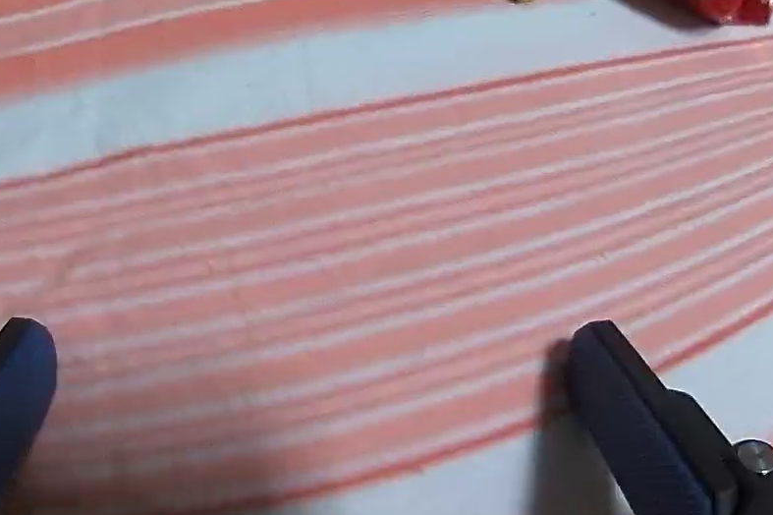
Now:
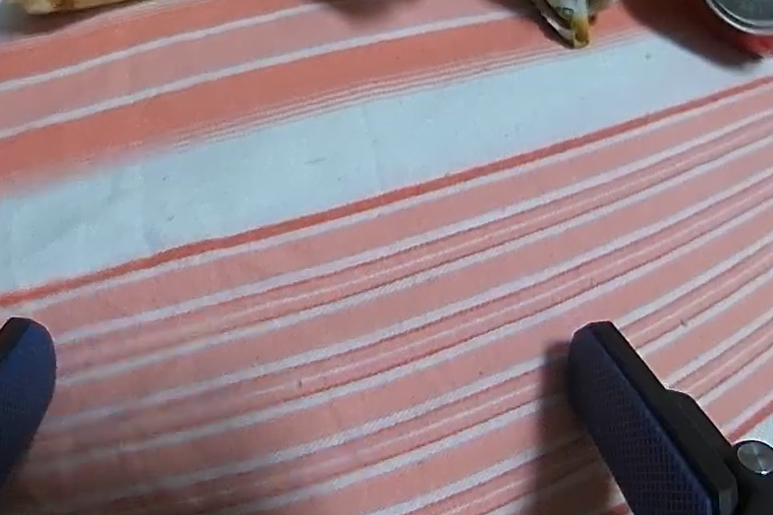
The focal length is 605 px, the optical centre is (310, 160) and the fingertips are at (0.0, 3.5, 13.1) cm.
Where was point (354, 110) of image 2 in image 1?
[293, 45]
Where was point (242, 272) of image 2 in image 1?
[175, 175]
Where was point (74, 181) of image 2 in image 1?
[43, 98]
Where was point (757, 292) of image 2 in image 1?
[689, 234]
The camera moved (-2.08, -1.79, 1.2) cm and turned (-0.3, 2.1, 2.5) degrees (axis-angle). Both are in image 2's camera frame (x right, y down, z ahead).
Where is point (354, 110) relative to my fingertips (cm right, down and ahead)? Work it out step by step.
In image 1: (293, 45)
Lens distortion: small
Corrected for the turn = (293, 45) rotated by (0.3, -2.1, -2.5) degrees = (266, 43)
Disparity in x = 266 - 354 = -88 px
Pixels from centre = 266 - 310 = -44 px
Depth = (focal length * move right - pixels from centre * move ahead) / disparity = (605 * (-2.08) - (-44) * 1.2) / (-88) = (-1258.4 - (-52.8)) / (-88) = -1205.6 / (-88) = 13.7 cm
Right of the camera = (x - centre x) * depth / focal length = (354 - 310) * 13.7 / 605 = 1.0 cm
Down from the camera = (y - centre y) * depth / focal length = (110 - 160) * 13.7 / 605 = -1.1 cm
From the fingertips = (right, down, depth) - fingertips = (1.0, -1.1, 13.7) - (0.0, 3.5, 13.1) = (1.0, -4.6, 0.6) cm
Would closing now pinch that exact spot? no
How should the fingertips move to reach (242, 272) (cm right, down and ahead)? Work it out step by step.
In image 1: (175, 175)
Lens distortion: small
Corrected for the turn = (175, 175) rotated by (0.3, -2.1, -2.5) degrees = (152, 178)
Disparity in y = 178 - 272 = -94 px
Pixels from centre = 178 - 160 = 18 px
Depth = (focal length * move down - pixels from centre * move ahead) / disparity = (605 * (-1.79) - 18 * 1.2) / (-94) = (-1082.95 - 21.6) / (-94) = -1104.55 / (-94) = 11.8 cm
Right of the camera = (x - centre x) * depth / focal length = (242 - 310) * 11.8 / 605 = -1.3 cm
Down from the camera = (y - centre y) * depth / focal length = (272 - 160) * 11.8 / 605 = 2.2 cm
From the fingertips = (right, down, depth) - fingertips = (-1.3, 2.2, 11.8) - (0.0, 3.5, 13.1) = (-1.3, -1.3, -1.3) cm
Would closing now pinch that exact spot? maybe
